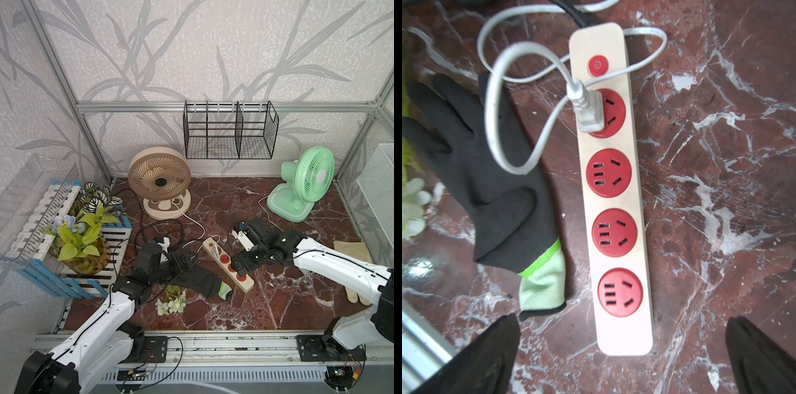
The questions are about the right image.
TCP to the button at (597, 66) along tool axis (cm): 14.0
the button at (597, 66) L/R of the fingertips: left
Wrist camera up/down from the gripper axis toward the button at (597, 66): up
